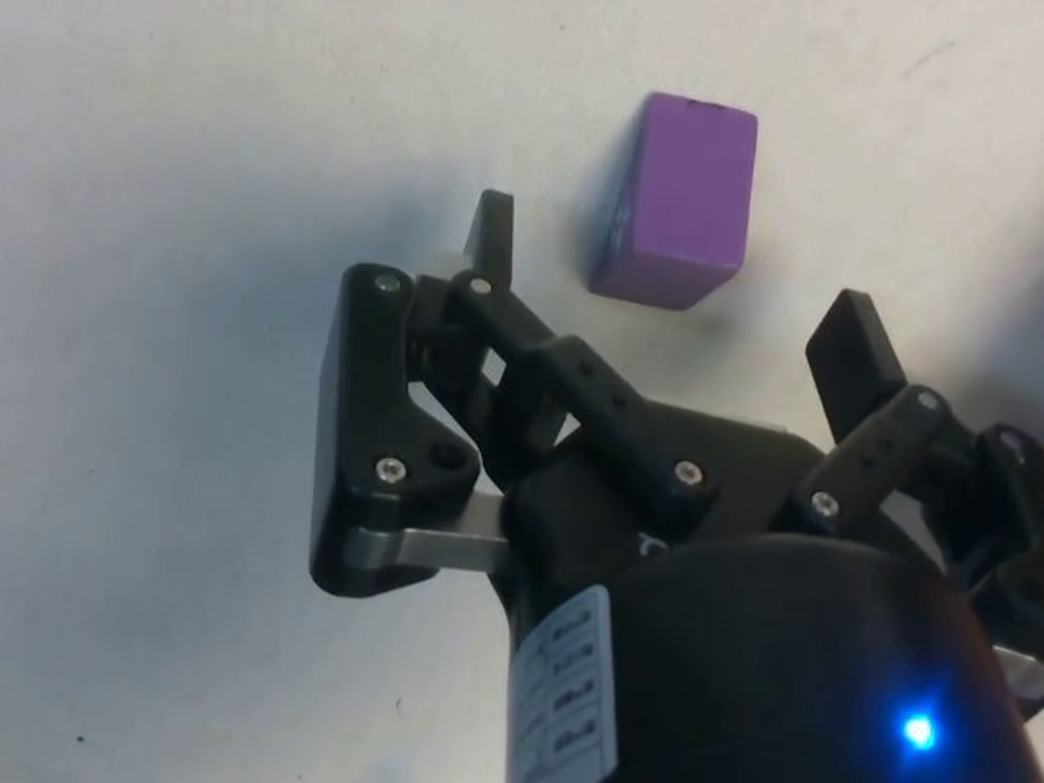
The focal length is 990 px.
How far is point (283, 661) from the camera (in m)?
0.375
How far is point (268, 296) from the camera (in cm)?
28.6
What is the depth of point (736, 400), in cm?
30.6
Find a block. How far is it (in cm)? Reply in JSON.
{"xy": [677, 221], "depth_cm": 24.4}
